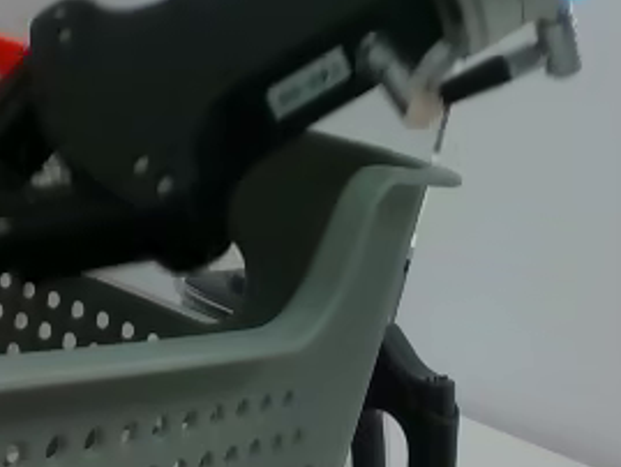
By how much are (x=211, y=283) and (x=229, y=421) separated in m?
0.25

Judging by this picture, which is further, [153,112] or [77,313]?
[77,313]

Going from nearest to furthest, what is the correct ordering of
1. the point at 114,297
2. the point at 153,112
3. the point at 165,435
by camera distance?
the point at 165,435 < the point at 153,112 < the point at 114,297

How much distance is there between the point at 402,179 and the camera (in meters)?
0.31

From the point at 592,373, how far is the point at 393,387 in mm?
416

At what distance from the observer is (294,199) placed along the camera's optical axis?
1.303ft

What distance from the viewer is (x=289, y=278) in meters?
0.40

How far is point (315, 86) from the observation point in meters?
0.34

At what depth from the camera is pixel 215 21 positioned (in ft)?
1.11

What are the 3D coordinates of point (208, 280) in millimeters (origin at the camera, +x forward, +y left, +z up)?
(537, 39, -18)

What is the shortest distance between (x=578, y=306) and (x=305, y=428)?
1.985ft

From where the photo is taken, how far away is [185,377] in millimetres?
258

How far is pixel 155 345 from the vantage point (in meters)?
0.26

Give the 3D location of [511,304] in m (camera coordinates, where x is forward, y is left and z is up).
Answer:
(0.924, -0.131, -0.046)

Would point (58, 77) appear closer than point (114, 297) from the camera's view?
Yes

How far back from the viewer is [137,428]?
258 millimetres

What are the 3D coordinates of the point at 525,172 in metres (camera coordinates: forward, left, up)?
(0.919, -0.140, 0.040)

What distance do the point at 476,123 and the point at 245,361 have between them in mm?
680

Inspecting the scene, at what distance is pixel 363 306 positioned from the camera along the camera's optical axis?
1.076 ft

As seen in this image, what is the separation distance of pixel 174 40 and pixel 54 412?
0.431 ft

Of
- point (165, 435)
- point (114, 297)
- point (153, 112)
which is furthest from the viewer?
point (114, 297)
